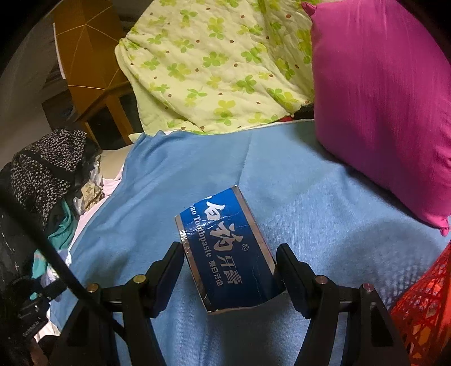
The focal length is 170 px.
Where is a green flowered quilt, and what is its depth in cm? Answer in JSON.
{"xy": [205, 66], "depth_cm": 67.4}
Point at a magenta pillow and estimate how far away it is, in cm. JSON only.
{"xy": [364, 117], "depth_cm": 17.4}
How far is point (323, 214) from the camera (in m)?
0.23
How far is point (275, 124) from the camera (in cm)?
57.4
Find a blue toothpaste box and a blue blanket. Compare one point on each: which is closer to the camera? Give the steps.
Blue toothpaste box: at (232, 265), depth ≈ 10.6 cm
Blue blanket: at (340, 224), depth ≈ 20.8 cm
Comparison: 10.6 < 20.8
Closer to the camera: blue toothpaste box
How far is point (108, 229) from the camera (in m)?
0.37
